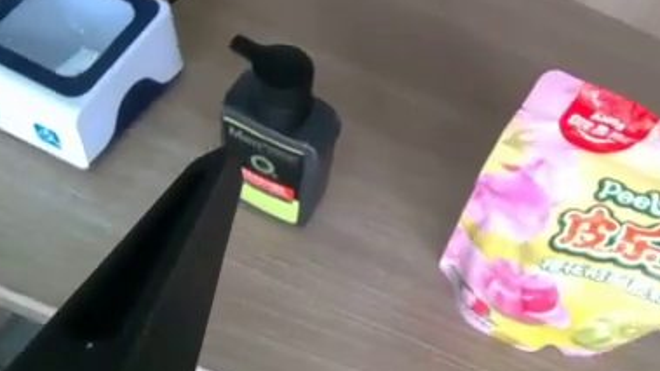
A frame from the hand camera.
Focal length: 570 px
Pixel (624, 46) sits 21.2 inches from the camera.
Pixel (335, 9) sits 19.9 inches from the camera.
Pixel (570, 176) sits 9.8 inches from the camera.
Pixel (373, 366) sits 14.1 inches from the camera.
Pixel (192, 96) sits 17.4 inches from the camera.
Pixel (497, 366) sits 14.4 inches from the camera.
